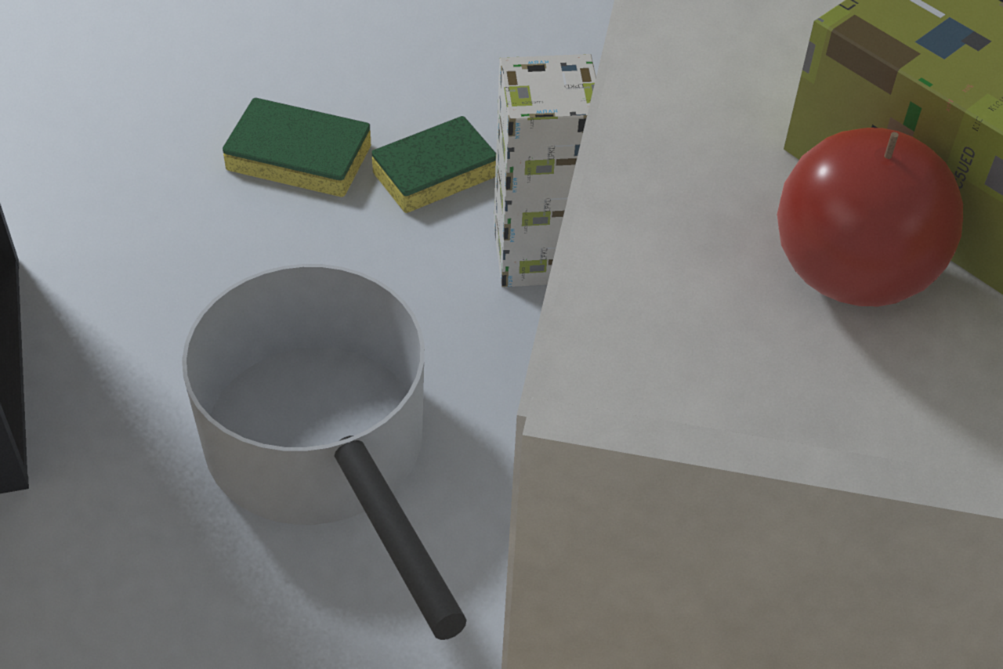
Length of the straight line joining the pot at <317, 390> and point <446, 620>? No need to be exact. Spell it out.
Thirty-one centimetres

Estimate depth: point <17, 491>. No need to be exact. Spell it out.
One hundred eight centimetres

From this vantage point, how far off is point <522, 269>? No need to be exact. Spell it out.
One hundred twenty centimetres

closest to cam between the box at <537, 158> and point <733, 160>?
Point <733, 160>

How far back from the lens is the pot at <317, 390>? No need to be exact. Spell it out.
One hundred fourteen centimetres

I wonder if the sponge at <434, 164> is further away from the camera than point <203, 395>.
Yes

